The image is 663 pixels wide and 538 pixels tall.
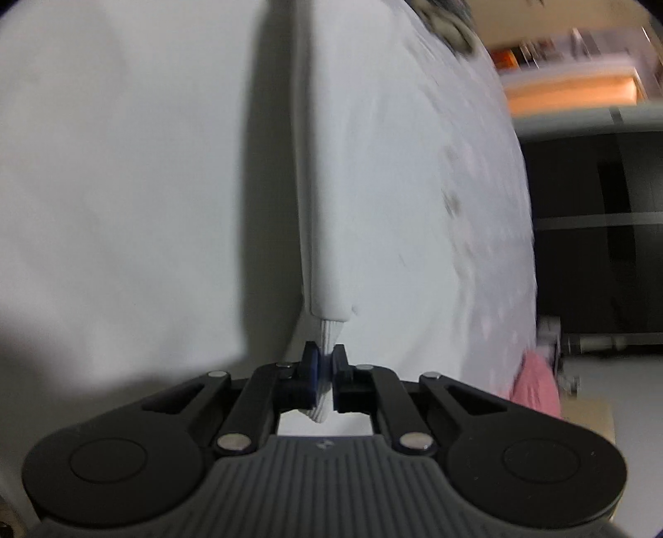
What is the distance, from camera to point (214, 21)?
0.499ft

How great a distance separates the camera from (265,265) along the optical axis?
0.191 m

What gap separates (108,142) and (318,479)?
17.0cm

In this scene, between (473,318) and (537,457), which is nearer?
(537,457)

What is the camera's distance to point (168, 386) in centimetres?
14.3

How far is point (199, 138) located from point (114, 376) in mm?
138

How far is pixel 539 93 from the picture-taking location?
2.499m

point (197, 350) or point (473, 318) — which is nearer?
point (197, 350)

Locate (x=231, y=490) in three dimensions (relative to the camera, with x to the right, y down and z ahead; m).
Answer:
(-0.016, 0.036, 0.042)

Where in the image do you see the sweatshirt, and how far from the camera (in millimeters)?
[352, 186], 240 millimeters

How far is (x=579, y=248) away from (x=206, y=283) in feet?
8.343

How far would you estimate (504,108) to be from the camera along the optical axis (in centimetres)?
104.4

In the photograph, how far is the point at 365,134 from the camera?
0.835 feet

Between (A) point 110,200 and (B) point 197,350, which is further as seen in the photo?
(B) point 197,350

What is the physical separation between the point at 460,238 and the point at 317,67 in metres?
0.364

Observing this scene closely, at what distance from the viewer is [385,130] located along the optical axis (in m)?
0.299

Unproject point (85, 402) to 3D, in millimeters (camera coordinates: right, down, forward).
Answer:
(-118, 62, 111)

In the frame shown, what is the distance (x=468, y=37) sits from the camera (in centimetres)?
51.1
